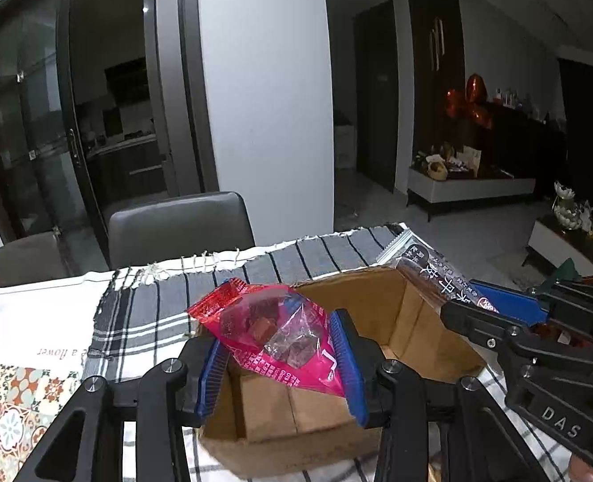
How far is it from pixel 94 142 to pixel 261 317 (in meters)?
3.912

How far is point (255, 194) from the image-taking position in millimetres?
1367

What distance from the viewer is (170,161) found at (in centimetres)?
139.9

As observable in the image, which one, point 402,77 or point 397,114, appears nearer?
point 402,77

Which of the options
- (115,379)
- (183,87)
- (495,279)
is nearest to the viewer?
(115,379)

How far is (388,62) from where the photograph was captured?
2.246 m

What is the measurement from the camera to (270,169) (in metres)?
1.319

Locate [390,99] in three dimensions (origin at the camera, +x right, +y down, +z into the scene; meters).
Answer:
(0.989, -1.461, 2.443)

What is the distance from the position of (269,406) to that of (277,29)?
135.4cm

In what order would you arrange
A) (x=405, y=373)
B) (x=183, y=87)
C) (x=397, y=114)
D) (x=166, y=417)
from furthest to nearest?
(x=397, y=114), (x=183, y=87), (x=405, y=373), (x=166, y=417)

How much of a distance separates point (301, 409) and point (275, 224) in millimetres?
1241

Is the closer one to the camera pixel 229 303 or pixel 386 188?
pixel 229 303

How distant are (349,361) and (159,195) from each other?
11.141 feet

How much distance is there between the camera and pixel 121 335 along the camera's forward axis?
0.383 m

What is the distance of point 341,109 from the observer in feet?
10.728

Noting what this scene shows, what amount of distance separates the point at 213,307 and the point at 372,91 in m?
3.286

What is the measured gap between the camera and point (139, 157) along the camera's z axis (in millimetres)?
2766

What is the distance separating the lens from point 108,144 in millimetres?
2700

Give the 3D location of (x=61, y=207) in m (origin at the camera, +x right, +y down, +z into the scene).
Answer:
(-1.410, -0.212, 1.184)

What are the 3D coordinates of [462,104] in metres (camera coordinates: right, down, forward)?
(1.566, -1.267, 1.975)

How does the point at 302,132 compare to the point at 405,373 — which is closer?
the point at 405,373

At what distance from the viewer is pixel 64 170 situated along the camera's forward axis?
1.122 m

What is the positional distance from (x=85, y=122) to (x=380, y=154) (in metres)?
3.757
